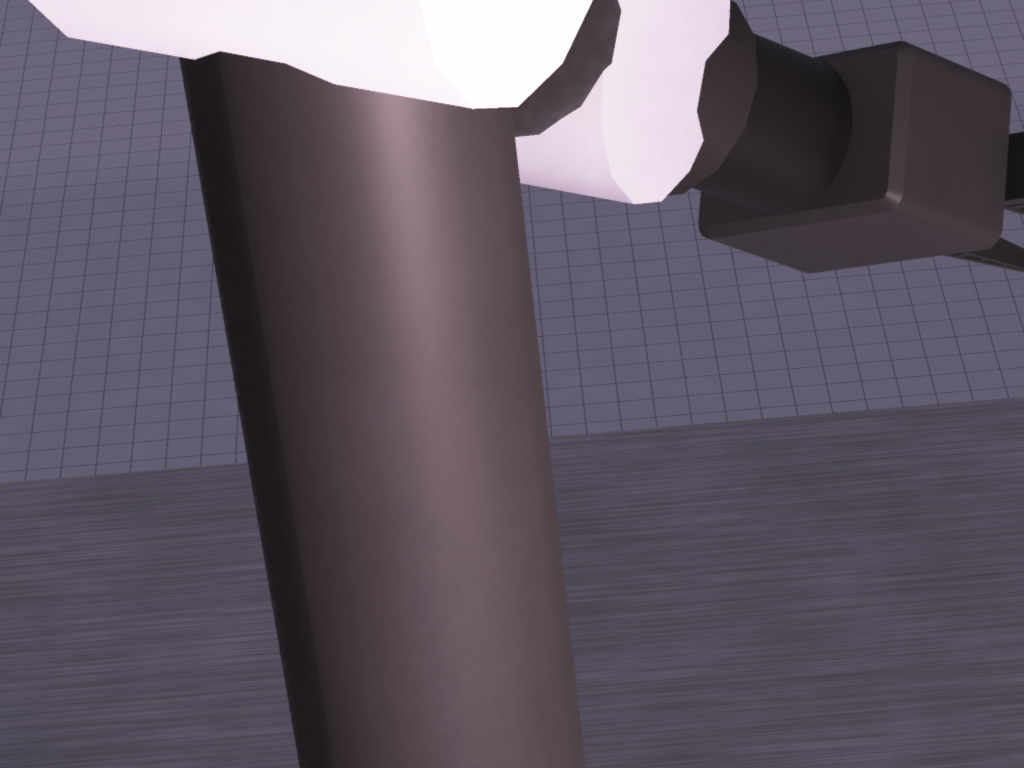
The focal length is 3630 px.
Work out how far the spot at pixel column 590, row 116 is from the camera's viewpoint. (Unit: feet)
approximately 3.5 ft
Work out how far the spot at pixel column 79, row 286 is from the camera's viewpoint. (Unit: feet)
approximately 9.9 ft
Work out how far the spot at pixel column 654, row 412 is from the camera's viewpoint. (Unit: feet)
approximately 9.1 ft
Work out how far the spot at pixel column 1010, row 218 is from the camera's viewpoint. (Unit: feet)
approximately 9.8 ft
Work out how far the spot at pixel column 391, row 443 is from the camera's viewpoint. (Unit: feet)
approximately 2.6 ft
